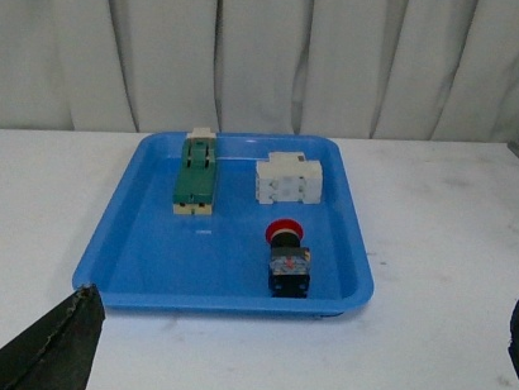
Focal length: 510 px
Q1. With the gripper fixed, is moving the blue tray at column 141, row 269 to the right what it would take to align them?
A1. yes

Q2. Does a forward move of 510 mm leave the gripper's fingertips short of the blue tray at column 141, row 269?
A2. no

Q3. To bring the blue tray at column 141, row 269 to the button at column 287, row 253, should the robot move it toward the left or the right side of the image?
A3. right

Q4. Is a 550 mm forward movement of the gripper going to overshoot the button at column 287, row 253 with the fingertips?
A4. yes

